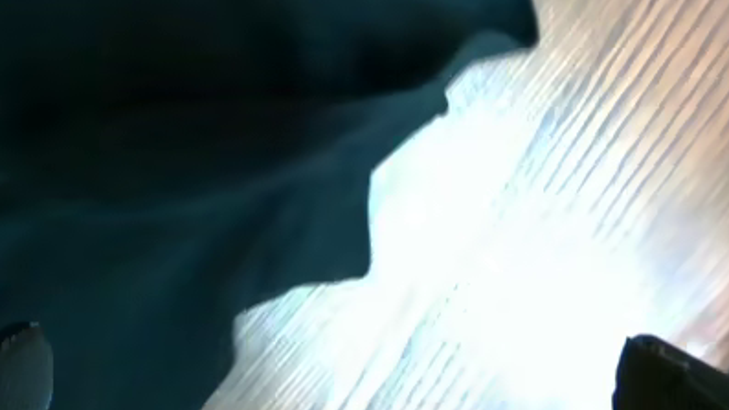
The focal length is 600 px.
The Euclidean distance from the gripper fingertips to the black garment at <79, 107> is 12.3 centimeters.
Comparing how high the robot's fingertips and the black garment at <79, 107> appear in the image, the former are lower.
